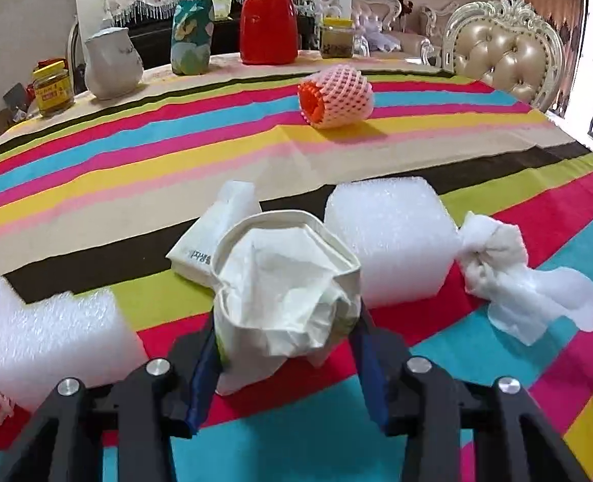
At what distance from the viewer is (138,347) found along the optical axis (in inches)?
5.13

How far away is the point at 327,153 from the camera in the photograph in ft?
1.048

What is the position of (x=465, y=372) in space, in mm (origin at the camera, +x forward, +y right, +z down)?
(147, 94, 74)

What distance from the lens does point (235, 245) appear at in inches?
4.22

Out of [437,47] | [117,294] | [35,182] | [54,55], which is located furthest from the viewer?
[437,47]

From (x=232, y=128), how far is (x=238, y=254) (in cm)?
30.4

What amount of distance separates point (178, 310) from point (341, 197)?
4.61 inches

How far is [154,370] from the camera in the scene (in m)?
0.074

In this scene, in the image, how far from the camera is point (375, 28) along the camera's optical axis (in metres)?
2.585

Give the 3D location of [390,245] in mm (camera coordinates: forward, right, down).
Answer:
(151, 47, 2)

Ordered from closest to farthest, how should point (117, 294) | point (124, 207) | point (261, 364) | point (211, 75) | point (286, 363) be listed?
point (261, 364) → point (286, 363) → point (117, 294) → point (124, 207) → point (211, 75)

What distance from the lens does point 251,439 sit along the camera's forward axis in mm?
125

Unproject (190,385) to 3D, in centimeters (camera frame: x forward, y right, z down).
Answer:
(7.4, -2.8, 3.9)

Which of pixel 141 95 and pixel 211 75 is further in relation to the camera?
pixel 211 75

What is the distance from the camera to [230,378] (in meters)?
0.106

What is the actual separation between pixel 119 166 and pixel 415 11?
13.609ft

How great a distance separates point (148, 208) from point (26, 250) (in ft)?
0.425

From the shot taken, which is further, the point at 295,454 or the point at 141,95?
the point at 141,95

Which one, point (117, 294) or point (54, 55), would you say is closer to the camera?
point (117, 294)

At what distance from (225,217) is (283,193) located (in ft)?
0.262

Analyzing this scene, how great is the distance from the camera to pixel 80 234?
0.223 metres

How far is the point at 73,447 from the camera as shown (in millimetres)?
44

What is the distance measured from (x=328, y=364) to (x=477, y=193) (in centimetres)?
23.2
